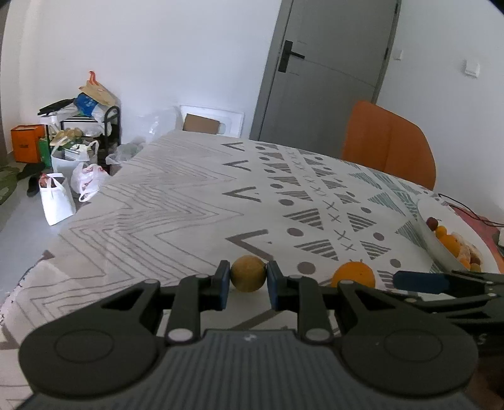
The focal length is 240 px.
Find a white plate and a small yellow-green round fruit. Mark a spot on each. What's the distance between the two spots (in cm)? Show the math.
White plate: at (429, 207), depth ≈ 33.2 cm
Small yellow-green round fruit: at (247, 269), depth ≈ 13.9 cm
Difference in the image plane ≈ 32.6 cm
Depth difference = 33.2 − 13.9 = 19.3 cm
Straight-line distance = √(difference in the image plane² + depth difference²) = √(32.6² + 19.3²) = 37.9 cm
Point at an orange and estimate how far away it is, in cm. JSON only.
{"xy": [357, 272], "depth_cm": 17.4}
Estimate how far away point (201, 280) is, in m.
0.100
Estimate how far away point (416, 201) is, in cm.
41.8
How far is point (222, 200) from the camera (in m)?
0.266
